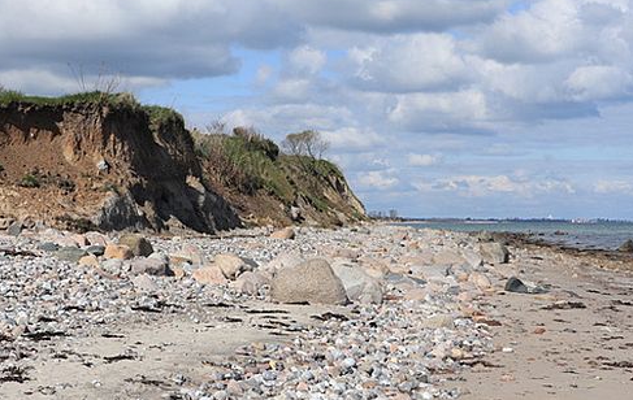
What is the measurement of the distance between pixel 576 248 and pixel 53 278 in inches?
1849

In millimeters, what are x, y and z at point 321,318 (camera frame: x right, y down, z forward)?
(88, 2015, 13805)

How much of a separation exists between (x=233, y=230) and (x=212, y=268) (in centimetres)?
2198

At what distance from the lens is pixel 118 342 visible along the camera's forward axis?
10.4 metres

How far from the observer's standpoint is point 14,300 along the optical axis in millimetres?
12186

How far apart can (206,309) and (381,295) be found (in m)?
4.41

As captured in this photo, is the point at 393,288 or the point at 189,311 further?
the point at 393,288

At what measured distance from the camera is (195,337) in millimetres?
11317

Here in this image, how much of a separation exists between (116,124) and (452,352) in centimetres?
2295

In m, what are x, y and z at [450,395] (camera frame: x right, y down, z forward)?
(1.55, 2.27, 9.45)

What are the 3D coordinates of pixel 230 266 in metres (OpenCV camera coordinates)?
(-1.82, 1.42, 17.29)

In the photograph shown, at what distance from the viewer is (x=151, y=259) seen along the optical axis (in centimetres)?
1653

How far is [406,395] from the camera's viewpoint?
9042mm

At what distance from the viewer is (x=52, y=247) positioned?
59.6 feet

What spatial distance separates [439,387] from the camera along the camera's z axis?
32.3ft

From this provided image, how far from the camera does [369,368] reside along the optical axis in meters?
10.3

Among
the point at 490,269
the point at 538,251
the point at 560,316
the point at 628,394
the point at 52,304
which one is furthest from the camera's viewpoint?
the point at 538,251

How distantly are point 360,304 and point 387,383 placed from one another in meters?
6.40

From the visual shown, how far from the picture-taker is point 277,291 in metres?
15.2

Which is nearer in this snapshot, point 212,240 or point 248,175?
point 212,240

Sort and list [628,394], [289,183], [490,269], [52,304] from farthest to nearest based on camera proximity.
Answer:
[289,183] → [490,269] → [52,304] → [628,394]

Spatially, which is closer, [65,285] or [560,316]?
[65,285]

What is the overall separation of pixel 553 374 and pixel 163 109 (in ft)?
97.8
